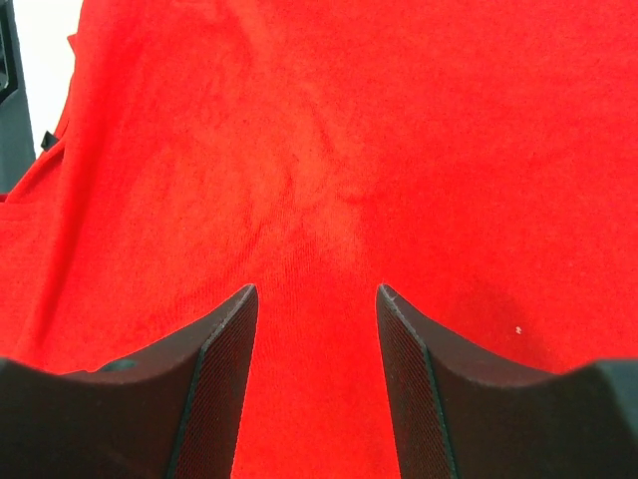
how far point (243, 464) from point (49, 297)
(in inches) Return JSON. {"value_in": 8.8}
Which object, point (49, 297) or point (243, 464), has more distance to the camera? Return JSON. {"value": "point (49, 297)"}
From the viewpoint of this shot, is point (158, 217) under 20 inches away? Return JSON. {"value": true}
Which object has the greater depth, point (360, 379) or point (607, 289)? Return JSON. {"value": "point (360, 379)"}
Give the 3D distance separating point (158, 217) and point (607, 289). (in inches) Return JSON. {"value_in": 11.6}
